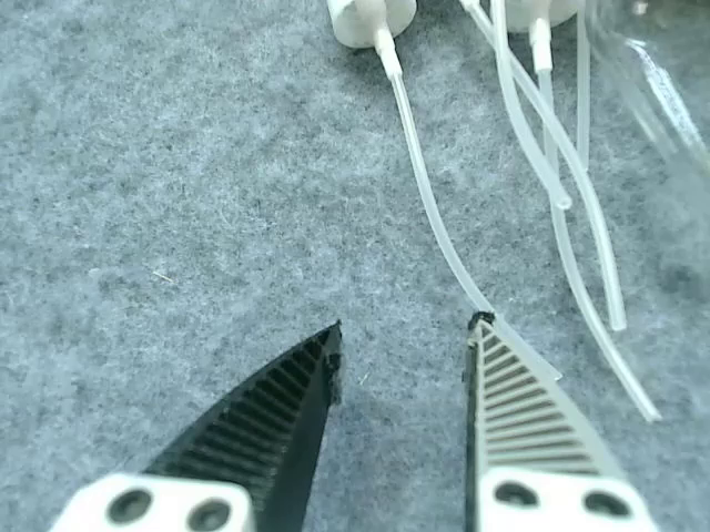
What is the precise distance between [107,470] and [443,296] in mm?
108

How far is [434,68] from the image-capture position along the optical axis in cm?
14.2

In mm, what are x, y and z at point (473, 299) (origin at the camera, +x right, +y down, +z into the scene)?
(32, 9, 134)

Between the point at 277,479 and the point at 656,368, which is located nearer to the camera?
the point at 277,479

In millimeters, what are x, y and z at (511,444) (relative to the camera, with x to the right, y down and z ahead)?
(27, 31, 86)

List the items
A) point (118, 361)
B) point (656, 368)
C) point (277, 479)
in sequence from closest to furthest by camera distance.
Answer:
point (277, 479) < point (656, 368) < point (118, 361)

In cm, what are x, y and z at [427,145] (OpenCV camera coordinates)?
(2.0, -3.4, 14.0)

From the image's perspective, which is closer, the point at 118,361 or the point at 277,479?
the point at 277,479

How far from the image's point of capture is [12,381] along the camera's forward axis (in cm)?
15.1

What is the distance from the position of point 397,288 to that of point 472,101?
0.184 ft

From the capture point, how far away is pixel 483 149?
138mm

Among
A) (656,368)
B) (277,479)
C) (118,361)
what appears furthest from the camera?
(118,361)

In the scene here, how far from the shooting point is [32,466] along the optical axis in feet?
0.484

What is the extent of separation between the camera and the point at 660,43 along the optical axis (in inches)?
5.27

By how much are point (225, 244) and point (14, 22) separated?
0.351ft

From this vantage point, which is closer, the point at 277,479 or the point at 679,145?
the point at 277,479

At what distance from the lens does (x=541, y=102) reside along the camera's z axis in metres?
0.135

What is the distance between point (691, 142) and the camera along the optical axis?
0.428ft

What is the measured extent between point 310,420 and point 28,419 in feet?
0.323

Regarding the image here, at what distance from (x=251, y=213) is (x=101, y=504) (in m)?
0.089

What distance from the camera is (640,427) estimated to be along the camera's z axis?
12.5 cm

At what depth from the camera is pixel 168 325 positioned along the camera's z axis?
0.146m

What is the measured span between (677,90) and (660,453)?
9.4cm
